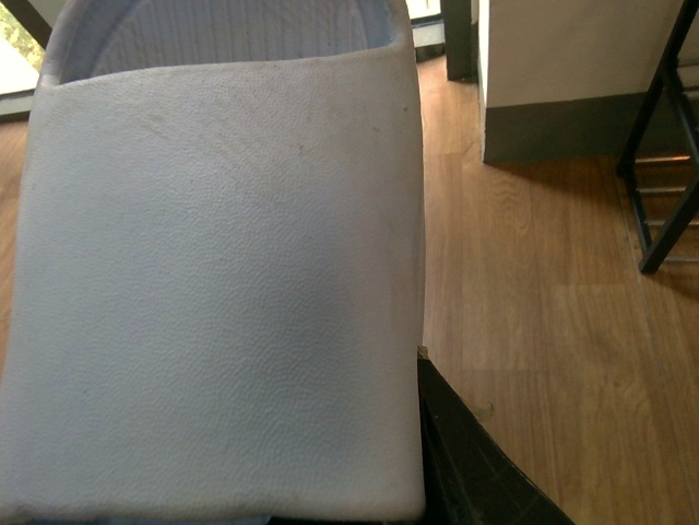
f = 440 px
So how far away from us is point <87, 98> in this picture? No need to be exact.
7 centimetres

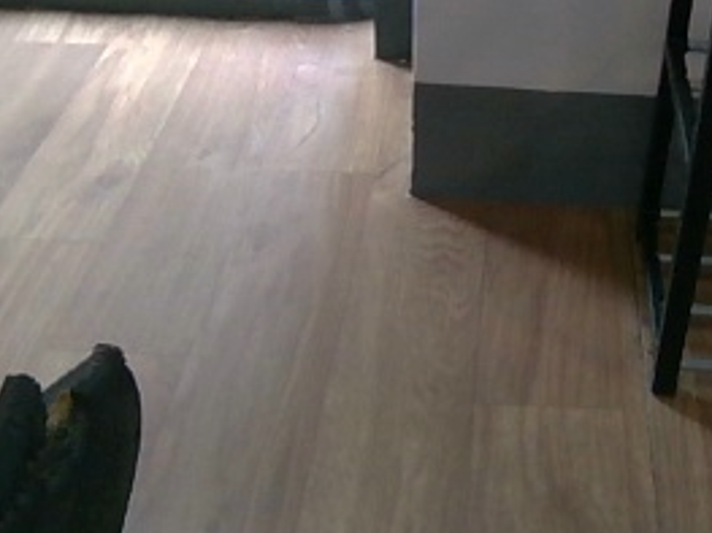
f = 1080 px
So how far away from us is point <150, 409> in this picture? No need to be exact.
77 centimetres

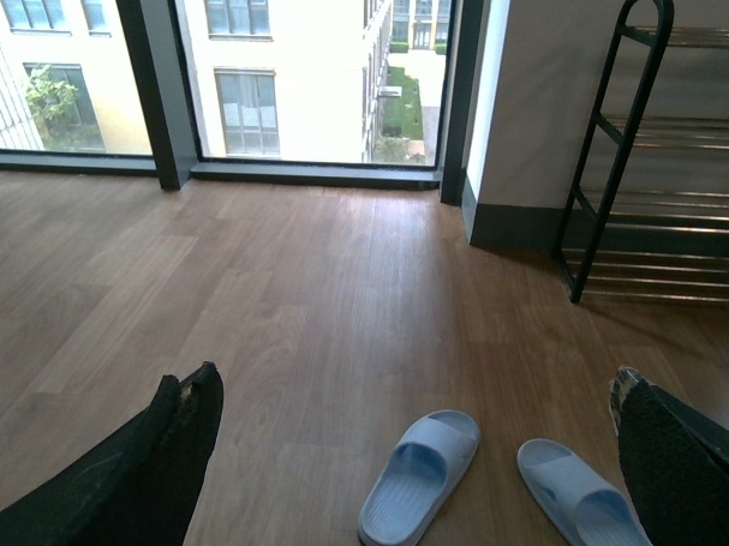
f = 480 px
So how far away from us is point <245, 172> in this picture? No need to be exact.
152 centimetres

